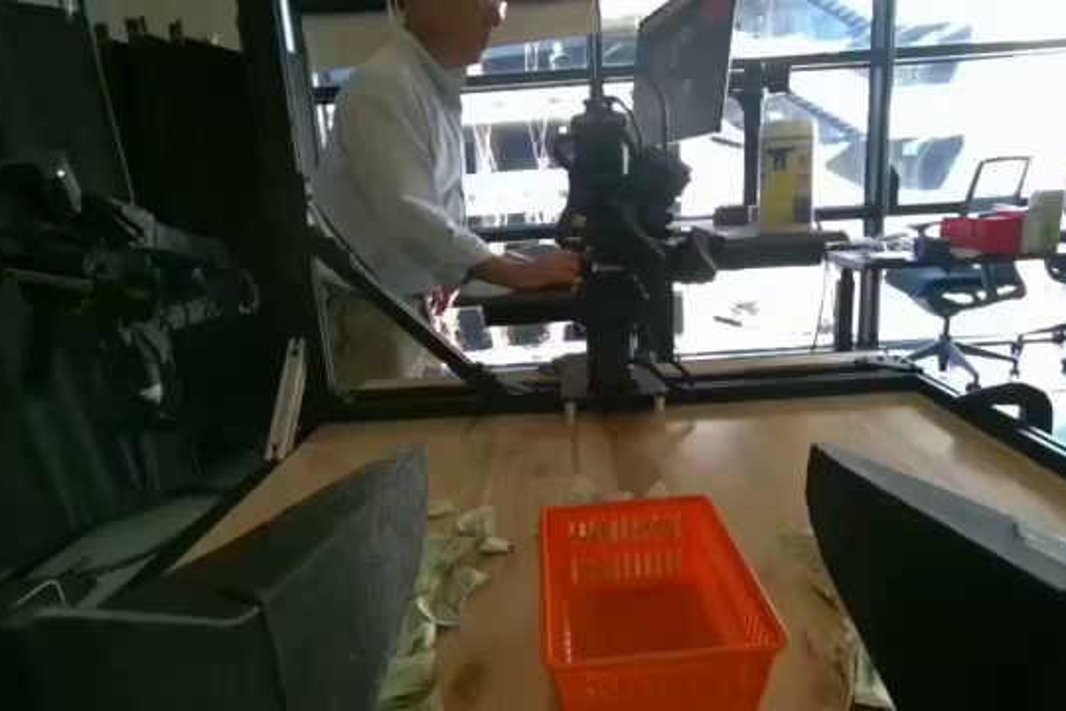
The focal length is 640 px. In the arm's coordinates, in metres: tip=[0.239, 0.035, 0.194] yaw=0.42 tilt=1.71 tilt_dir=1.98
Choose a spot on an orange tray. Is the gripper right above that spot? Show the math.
Orange tray: at (662, 629)
Going straight down, the gripper lands: below the picture
Error right in the picture ≈ 0.031 m
Error up in the picture ≈ 0.234 m
Picture right, in the arm's axes = (cos(yaw), sin(yaw)) = (cos(0.42), sin(0.42)) = (0.913, 0.408)
Picture up, in the arm's axes = (-sin(yaw), cos(yaw)) = (-0.408, 0.913)
Move = error right × picture right + error up × picture up = 0.031 × (0.913, 0.408) + 0.234 × (-0.408, 0.913) = (-0.067, 0.226) m
New position = tip + move = (0.239, 0.035) + (-0.067, 0.226) = (0.172, 0.261) m
Distance to move = √((-0.067)² + 0.226²) = 0.236 m
Lined up (within 0.02 m)? 0.236 ≥ 0.02, so no
